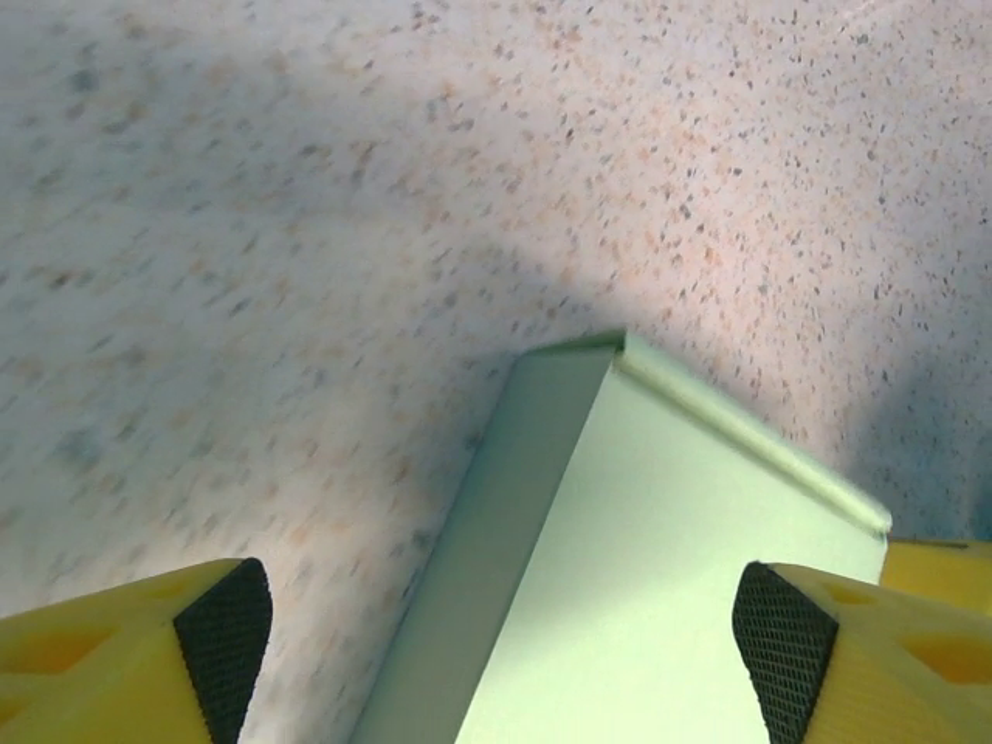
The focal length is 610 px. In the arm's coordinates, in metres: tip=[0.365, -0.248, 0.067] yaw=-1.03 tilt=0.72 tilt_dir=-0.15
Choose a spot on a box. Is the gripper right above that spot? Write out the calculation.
Box: pixel (622, 495)
Spot straight below the gripper: (393, 529)
Offset right in the picture ≈ 0.036 m
Offset up in the picture ≈ 0.011 m
Picture right, in the arm's axes = (cos(yaw), sin(yaw)) = (cos(-1.03), sin(-1.03)) = (0.515, -0.857)
Picture up, in the arm's axes = (-sin(yaw), cos(yaw)) = (0.857, 0.515)
Move = offset right × picture right + offset up × picture up = 0.036 × (0.515, -0.857) + 0.011 × (0.857, 0.515) = (0.028, -0.025) m
New position = tip + move = (0.365, -0.248) + (0.028, -0.025) = (0.393, -0.273) m
Distance to move = √(0.028² + (-0.025)²) = 0.038 m
Lined up (within 0.02 m)? 0.038 ≥ 0.02, so no
